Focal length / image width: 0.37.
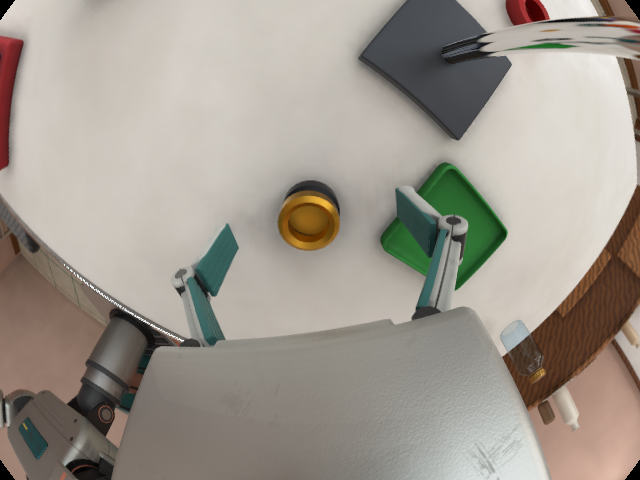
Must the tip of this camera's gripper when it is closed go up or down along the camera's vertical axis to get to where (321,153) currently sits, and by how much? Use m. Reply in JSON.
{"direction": "up", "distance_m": 0.055}

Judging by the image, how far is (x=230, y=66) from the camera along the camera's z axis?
134mm

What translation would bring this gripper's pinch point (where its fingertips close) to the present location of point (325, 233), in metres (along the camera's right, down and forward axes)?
(0.010, 0.008, 0.014)

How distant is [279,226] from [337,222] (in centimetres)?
4.4

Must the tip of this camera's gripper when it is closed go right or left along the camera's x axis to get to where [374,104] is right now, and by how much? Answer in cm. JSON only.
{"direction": "right", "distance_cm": 4.7}

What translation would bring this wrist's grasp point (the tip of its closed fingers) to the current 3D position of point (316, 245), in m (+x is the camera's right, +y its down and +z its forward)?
(0.003, 0.018, 0.015)

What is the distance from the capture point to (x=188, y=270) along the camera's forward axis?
12.4 cm

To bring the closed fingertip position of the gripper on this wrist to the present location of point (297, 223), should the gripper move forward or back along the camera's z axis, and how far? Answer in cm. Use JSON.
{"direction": "forward", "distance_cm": 1.9}

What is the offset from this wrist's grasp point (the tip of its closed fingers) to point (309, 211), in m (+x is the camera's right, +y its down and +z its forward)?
(-0.003, -0.009, 0.014)

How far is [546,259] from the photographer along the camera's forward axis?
0.25 m

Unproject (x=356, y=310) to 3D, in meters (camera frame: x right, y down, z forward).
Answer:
(0.044, 0.085, 0.272)

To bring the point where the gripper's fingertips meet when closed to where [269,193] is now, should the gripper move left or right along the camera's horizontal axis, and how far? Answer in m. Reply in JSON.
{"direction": "left", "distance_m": 0.037}

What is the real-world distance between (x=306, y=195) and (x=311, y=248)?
0.04 m

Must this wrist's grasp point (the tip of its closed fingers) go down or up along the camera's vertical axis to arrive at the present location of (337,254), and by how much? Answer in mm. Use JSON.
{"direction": "down", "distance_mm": 28}

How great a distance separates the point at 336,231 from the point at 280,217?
44 millimetres

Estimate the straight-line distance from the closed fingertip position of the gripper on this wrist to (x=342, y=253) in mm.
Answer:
67

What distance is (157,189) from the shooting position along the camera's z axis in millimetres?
183

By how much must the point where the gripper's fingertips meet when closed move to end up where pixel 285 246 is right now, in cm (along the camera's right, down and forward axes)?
(-2.7, 2.0, 4.9)

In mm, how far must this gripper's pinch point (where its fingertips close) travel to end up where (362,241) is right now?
68

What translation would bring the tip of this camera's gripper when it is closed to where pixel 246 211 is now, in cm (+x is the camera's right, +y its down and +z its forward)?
(-6.0, -1.2, 2.8)
